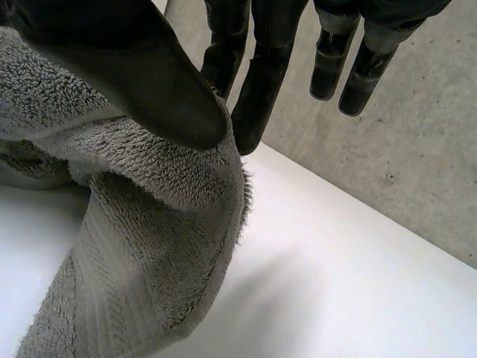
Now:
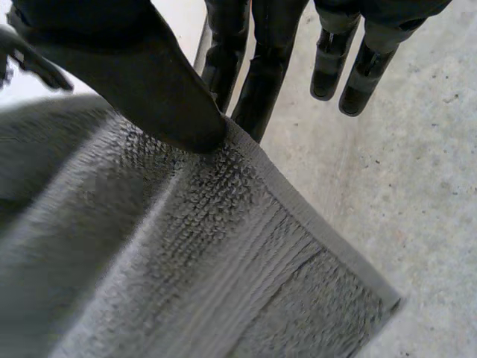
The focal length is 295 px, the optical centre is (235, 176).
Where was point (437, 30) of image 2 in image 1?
out of view
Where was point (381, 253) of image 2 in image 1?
[396, 84]
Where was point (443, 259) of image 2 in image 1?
[459, 92]
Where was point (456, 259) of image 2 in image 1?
[473, 91]
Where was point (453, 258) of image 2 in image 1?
[470, 91]
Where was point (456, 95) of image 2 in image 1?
out of view
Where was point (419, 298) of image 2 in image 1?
[420, 128]
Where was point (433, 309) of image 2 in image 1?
[430, 139]
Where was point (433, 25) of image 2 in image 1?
out of view
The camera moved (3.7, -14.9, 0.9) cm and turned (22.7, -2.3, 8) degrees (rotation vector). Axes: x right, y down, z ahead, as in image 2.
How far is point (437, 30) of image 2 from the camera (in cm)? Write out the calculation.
Same point in image 1: out of view, so can't triangulate
Depth by eye ≈ 59.2 cm
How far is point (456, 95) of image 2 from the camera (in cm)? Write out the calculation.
Same point in image 1: out of view, so can't triangulate
Depth by eye ≈ 55.6 cm
